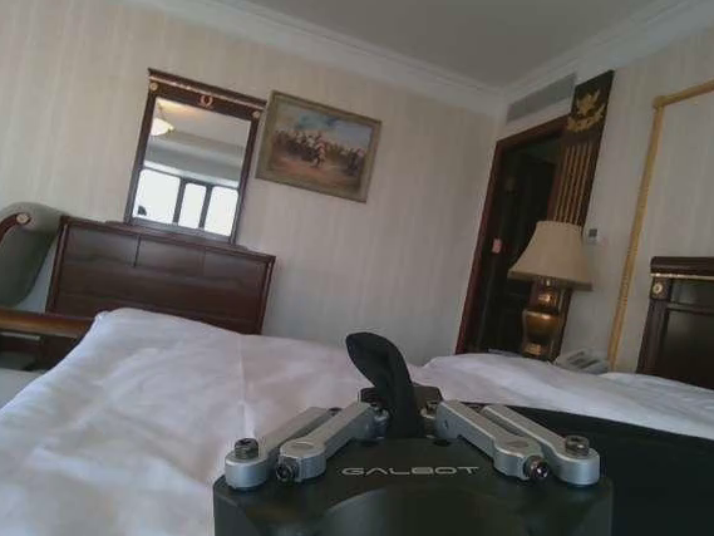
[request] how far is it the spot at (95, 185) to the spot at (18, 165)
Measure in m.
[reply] 0.434
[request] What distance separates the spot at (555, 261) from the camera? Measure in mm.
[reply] 2451
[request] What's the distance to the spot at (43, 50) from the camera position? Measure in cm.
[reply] 305.7
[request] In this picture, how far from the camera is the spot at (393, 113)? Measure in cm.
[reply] 368.5
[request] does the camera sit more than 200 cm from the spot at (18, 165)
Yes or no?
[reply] Yes.
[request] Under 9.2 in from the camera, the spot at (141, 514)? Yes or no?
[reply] No.
